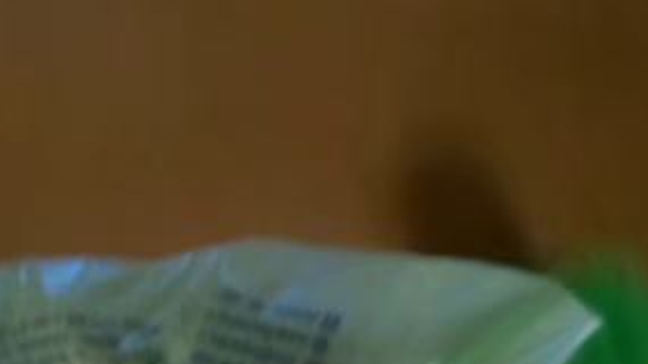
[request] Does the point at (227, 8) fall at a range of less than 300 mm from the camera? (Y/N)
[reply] N
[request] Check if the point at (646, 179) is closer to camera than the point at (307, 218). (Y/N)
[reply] N
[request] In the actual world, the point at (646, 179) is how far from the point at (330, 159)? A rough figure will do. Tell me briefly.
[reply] 195 mm
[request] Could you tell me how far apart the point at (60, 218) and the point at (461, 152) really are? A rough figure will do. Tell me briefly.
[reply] Roughly 221 mm.
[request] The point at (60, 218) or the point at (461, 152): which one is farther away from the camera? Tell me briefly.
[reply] The point at (461, 152).
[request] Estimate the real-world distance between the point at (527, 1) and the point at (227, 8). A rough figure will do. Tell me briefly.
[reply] I'd say 177 mm.
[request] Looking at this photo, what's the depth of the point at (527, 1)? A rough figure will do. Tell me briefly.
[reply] It's about 457 mm away.
